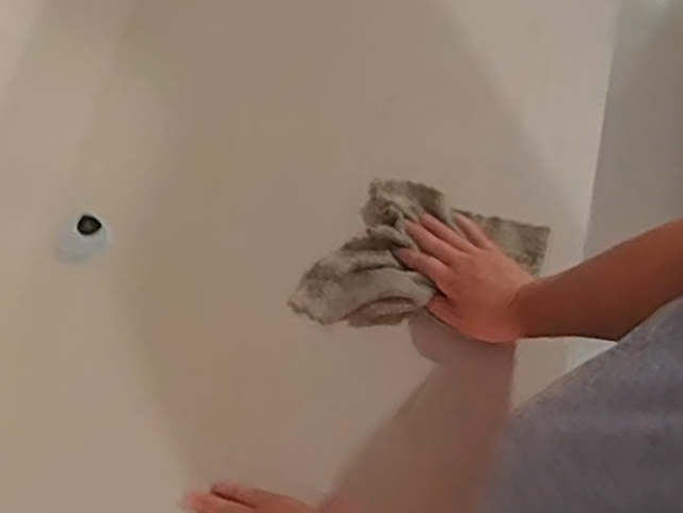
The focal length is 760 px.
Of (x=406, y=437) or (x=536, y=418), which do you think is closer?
(x=536, y=418)

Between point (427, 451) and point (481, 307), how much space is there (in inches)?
5.60

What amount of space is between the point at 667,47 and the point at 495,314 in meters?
1.22

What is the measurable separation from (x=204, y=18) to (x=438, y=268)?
0.44m

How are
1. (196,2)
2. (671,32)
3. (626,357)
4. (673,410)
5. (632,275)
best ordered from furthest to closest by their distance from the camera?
(671,32)
(196,2)
(632,275)
(626,357)
(673,410)

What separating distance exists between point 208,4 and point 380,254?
399 mm

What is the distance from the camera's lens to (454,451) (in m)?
0.70

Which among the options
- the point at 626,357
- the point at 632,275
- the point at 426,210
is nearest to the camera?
the point at 626,357

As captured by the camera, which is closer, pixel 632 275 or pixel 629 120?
pixel 632 275

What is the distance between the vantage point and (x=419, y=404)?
0.71 meters

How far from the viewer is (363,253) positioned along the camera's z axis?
0.74 metres

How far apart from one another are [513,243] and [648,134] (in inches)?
43.39

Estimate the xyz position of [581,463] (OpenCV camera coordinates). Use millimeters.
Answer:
(93, 81, 296)

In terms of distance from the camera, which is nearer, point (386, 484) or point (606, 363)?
point (606, 363)

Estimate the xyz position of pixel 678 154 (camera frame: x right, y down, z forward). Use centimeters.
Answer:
(75.2, -22.7, 169.1)

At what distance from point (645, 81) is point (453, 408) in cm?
120.9

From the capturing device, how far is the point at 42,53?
2.728 ft

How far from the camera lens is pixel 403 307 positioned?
702 mm

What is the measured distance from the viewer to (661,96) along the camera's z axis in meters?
1.66

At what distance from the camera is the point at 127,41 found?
89.5 cm

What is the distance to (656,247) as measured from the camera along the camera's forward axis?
0.52m

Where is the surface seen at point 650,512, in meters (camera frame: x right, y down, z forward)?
(0.108, 0.089, 0.265)

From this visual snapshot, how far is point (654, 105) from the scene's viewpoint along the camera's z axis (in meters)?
1.67
